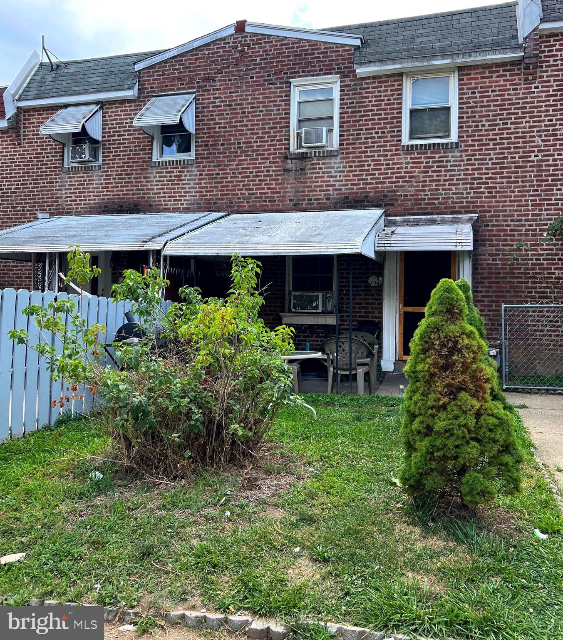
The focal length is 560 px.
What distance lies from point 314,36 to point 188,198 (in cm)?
416

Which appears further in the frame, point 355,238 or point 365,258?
point 365,258

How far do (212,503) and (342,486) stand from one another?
106cm

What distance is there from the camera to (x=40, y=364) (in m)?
6.41

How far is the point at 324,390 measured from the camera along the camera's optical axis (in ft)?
31.3

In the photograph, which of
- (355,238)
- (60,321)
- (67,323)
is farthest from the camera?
(355,238)

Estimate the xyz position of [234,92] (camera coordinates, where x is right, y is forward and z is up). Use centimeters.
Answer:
(-98, 1188, 481)

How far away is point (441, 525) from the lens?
371 cm

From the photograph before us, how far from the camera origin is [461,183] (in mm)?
10469

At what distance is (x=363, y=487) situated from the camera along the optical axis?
4.49m

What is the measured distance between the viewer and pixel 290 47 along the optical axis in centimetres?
1152

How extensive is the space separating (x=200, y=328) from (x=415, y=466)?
196cm

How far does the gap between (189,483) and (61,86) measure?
39.5 ft

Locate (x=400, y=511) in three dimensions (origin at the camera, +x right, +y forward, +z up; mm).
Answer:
(842, 3979, -1353)

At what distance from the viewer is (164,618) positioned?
114 inches

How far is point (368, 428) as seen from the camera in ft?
21.4

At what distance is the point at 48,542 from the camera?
3.59 metres

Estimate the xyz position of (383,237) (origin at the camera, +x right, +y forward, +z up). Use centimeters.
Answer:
(174, 960, 140)

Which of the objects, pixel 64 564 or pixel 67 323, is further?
pixel 67 323

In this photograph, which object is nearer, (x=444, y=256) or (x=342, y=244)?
(x=342, y=244)

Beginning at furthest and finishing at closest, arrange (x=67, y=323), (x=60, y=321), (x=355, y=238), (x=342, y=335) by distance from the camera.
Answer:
(x=342, y=335), (x=355, y=238), (x=67, y=323), (x=60, y=321)

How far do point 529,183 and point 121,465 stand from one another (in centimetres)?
871

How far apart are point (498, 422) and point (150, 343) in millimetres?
2846
